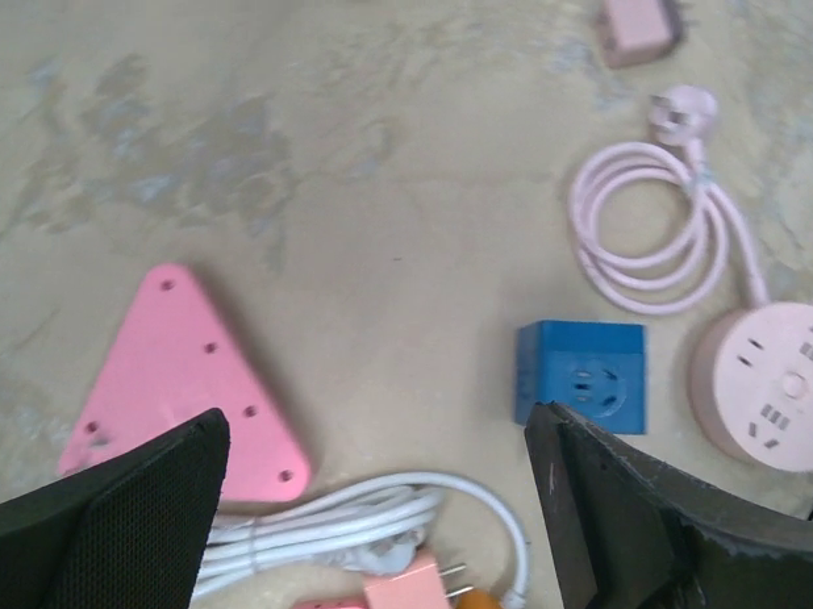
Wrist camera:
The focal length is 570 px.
- Left or right: which way must the jaws travel to line up with the blue block near x=582, y=358?
- right
- how far forward must the claw go to be level with the blue block near x=582, y=358
Answer in cm.
- about 10.1 centimeters
